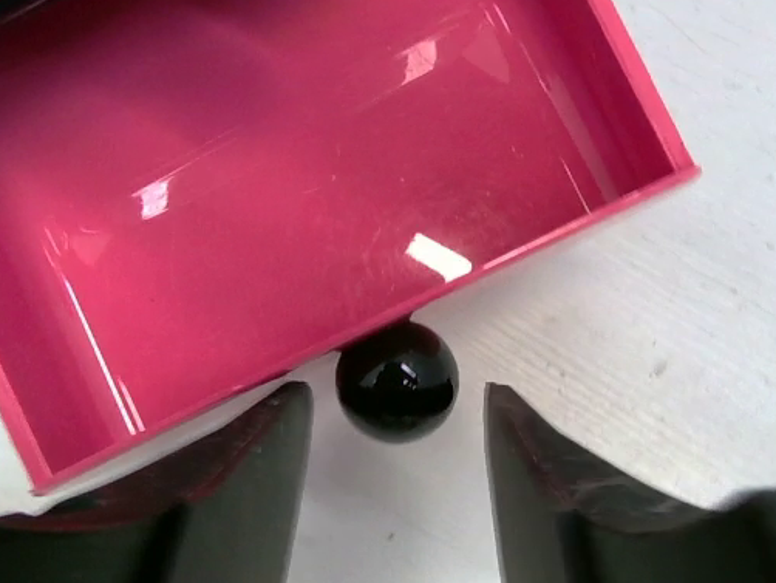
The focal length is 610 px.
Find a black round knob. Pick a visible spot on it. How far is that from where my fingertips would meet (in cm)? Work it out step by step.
Where the fingertips would meet: at (394, 397), depth ≈ 14.9 cm
Black round knob: at (394, 376), depth ≈ 15.1 cm
Ahead = object depth − fingertip depth = 15.1 − 14.9 = 0.2 cm
Right of the fingertips ≈ 0.0 cm
Down from the fingertips ≈ -0.5 cm
Total distance = √(ahead² + right² + down²) = √(0.2² + 0.0² + (-0.5)²) = 0.5 cm
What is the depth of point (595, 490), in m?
0.082
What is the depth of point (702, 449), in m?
0.226
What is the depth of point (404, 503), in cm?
22.8
